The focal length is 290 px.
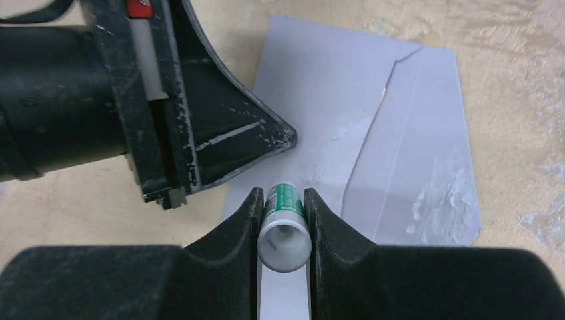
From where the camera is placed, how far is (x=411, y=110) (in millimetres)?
200

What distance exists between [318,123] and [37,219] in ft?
0.80

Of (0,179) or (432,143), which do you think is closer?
(0,179)

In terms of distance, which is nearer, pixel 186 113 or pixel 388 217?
pixel 186 113

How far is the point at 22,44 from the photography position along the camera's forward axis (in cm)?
9.8

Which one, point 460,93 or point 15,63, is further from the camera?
point 460,93

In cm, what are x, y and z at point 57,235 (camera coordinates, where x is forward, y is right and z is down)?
(23.6, -19.0, 5.9)

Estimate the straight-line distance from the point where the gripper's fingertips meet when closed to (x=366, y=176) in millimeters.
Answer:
82

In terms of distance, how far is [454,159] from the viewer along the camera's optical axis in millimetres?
197

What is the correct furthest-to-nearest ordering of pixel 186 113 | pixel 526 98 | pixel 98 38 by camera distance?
pixel 526 98
pixel 186 113
pixel 98 38

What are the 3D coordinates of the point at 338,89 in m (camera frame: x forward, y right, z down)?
(0.205, 0.036, -0.053)

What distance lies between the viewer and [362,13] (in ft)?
0.67

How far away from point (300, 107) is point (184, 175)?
0.338 feet

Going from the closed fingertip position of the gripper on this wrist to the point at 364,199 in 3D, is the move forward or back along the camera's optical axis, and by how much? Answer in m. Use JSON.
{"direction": "forward", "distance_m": 0.057}

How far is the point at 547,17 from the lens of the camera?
189mm

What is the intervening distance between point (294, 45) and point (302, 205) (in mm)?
127

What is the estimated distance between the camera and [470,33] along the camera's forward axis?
0.638ft

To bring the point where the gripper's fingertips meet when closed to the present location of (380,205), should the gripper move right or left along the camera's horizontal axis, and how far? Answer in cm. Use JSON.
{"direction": "right", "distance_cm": 6.7}

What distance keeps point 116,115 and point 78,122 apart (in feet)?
0.04

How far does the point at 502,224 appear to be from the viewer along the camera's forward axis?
19.5cm

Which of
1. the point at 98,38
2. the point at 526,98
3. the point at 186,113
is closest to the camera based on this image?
the point at 98,38

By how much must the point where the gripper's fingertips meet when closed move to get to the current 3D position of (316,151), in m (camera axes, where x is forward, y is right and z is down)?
(0.060, 0.022, -0.035)

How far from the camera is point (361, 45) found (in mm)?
203

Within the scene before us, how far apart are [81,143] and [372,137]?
16.7 centimetres

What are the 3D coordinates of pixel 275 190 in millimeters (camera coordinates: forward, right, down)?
(142, -6, 13)

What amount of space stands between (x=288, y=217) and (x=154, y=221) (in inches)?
6.22

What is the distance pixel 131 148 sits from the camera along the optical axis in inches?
4.38
